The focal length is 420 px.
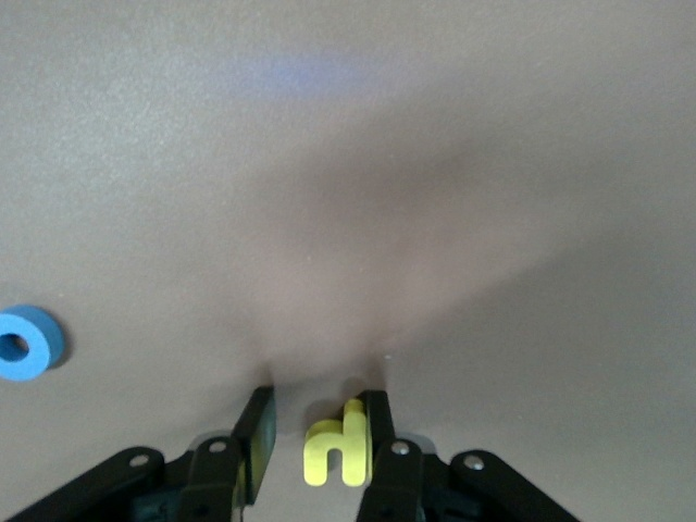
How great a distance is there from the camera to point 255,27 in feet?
0.40

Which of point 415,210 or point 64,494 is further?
point 415,210

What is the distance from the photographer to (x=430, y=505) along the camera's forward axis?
105mm

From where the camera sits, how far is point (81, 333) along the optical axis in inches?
5.80

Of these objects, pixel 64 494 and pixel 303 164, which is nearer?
pixel 64 494

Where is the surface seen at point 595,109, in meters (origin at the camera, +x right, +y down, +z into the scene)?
(0.075, -0.047, 0.128)

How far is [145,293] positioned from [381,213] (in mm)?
85

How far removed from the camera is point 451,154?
0.13 m

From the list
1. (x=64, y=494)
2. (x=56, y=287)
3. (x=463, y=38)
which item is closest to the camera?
(x=64, y=494)

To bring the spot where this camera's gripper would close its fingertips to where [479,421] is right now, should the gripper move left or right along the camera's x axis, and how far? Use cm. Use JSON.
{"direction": "right", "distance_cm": 5.9}

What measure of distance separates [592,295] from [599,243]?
0.061 ft

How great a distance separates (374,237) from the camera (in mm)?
139

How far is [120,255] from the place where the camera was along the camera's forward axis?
0.458ft

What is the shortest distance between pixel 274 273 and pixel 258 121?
4.9cm

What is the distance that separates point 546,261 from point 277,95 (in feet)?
0.34

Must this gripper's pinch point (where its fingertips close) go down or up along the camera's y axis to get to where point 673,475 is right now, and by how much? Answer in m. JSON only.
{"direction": "down", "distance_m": 0.025}

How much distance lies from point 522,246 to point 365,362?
2.64 inches

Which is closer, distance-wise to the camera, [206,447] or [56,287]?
[206,447]

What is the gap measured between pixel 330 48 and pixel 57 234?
107 millimetres

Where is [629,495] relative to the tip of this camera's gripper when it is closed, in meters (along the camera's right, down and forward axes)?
(0.123, 0.034, 0.005)

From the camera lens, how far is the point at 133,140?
0.426 ft

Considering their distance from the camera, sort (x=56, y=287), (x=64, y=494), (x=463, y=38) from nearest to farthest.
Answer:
(x=64, y=494)
(x=463, y=38)
(x=56, y=287)

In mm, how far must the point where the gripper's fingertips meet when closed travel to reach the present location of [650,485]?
134

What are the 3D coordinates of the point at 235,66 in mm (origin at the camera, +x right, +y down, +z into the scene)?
(-34, -58, 124)

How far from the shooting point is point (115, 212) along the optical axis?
13.6cm

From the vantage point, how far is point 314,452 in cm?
15.3

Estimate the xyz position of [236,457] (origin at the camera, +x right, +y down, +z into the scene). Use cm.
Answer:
(-3.1, 5.3, 11.4)
